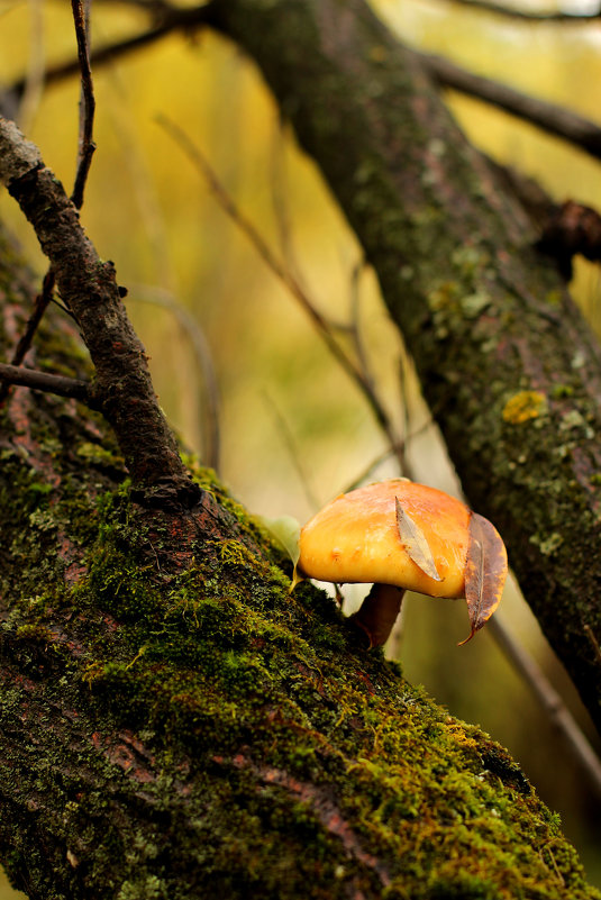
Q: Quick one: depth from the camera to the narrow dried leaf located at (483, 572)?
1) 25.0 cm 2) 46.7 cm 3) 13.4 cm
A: 1) 25.0 cm
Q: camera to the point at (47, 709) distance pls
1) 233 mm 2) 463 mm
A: 1) 233 mm
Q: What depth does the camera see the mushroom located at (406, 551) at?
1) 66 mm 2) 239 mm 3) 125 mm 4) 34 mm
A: 2) 239 mm
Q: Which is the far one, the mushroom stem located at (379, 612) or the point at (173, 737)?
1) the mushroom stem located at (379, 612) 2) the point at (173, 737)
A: 1) the mushroom stem located at (379, 612)
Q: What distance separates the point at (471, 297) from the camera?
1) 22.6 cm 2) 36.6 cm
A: 2) 36.6 cm
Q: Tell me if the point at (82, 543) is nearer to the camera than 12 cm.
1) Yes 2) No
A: 2) No
